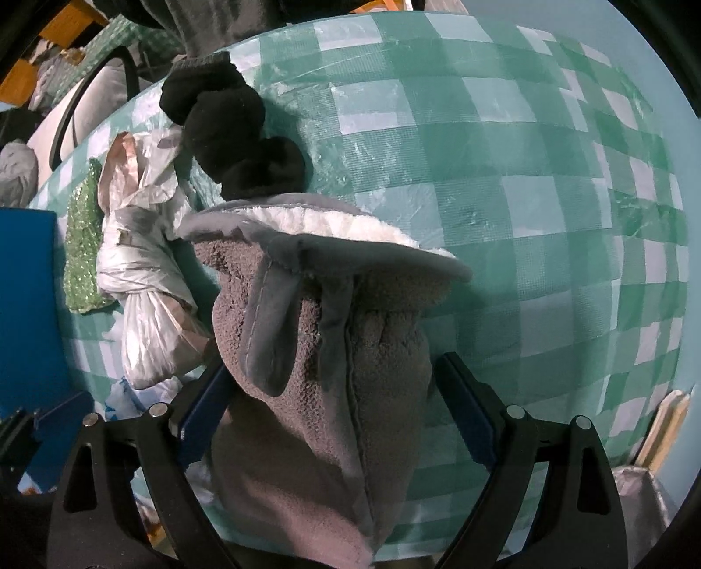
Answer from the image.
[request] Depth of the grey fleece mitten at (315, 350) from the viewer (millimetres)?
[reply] The depth is 75 mm.
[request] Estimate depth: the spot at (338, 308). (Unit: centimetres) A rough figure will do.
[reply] 7 cm or so.
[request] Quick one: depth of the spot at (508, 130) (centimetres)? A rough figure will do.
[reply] Close to 10 cm.
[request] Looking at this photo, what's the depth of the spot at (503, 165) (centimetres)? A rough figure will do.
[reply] Its depth is about 10 cm.
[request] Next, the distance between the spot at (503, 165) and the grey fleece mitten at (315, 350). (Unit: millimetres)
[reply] The distance is about 117 mm.
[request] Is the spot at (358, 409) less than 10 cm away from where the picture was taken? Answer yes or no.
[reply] Yes
